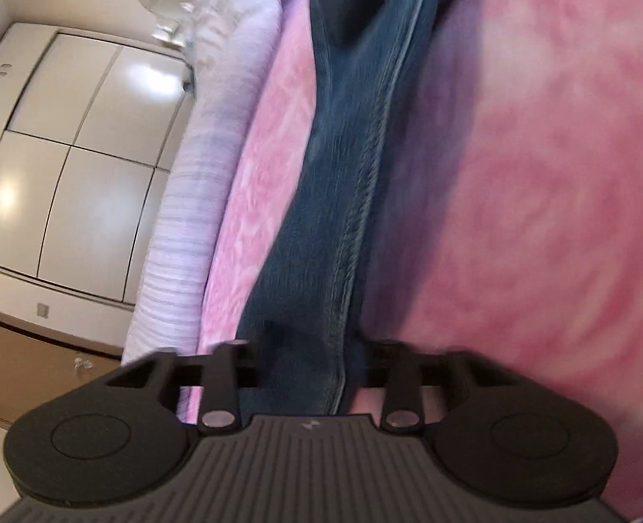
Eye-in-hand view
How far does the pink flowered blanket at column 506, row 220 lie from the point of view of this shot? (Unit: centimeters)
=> 9.8 cm
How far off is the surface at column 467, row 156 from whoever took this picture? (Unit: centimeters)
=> 11.8 cm
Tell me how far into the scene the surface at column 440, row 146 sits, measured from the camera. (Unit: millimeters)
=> 133 mm
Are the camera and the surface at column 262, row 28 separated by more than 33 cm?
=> yes
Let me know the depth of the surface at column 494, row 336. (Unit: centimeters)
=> 9.5 cm
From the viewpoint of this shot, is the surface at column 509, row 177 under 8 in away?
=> yes
